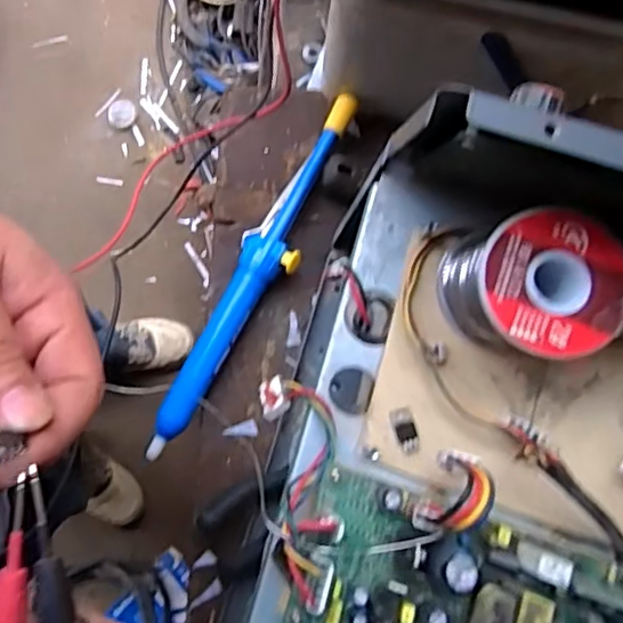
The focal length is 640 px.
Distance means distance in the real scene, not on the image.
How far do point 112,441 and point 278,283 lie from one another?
794mm

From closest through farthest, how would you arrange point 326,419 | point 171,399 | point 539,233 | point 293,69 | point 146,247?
point 539,233, point 326,419, point 171,399, point 293,69, point 146,247

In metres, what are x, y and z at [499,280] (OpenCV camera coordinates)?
(0.075, -0.015, 0.281)

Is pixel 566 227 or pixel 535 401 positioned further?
pixel 535 401

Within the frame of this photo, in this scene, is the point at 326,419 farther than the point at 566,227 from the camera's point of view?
Yes

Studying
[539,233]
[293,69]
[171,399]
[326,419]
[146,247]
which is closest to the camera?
[539,233]

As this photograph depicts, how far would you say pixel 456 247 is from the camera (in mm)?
347

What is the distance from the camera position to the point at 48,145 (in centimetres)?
127.0

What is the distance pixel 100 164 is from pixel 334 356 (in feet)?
3.585

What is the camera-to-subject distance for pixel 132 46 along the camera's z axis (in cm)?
129.5

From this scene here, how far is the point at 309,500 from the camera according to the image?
1.012 feet

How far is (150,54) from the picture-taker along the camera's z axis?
4.252 feet

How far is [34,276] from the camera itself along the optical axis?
21.4cm

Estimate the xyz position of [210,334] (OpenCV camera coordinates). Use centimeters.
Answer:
(-7.8, 1.6, 48.4)

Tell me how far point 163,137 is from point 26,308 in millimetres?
1143

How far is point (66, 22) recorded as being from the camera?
1283mm

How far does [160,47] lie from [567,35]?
1120 millimetres

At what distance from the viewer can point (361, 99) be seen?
514mm

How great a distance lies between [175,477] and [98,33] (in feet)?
3.066

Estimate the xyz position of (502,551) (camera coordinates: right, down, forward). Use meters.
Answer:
(0.079, 0.101, 0.308)

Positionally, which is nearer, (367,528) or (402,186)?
(367,528)

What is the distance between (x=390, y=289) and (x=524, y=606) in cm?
14.6

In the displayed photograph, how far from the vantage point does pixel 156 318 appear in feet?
3.979
